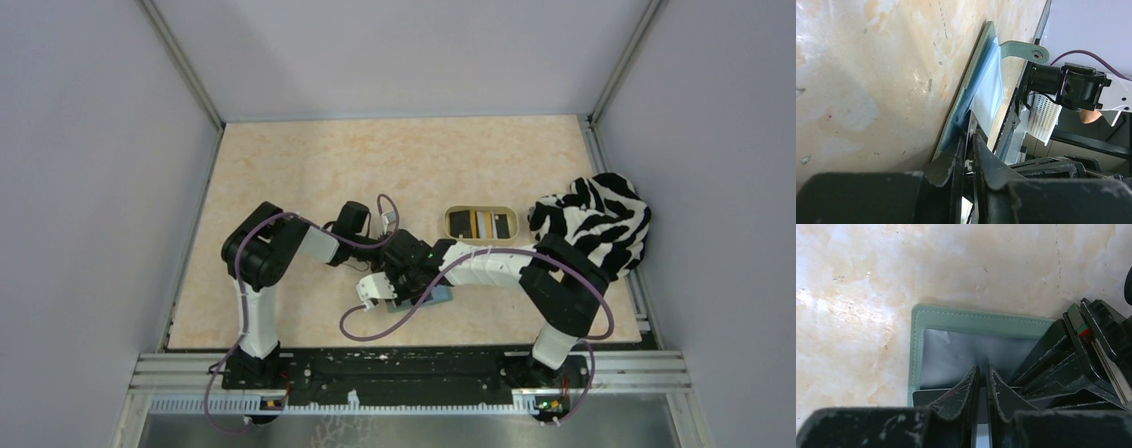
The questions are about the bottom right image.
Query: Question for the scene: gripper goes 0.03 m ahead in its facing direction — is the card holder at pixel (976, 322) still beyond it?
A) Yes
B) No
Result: B)
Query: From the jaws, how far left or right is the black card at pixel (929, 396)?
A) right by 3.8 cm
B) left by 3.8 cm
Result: B)
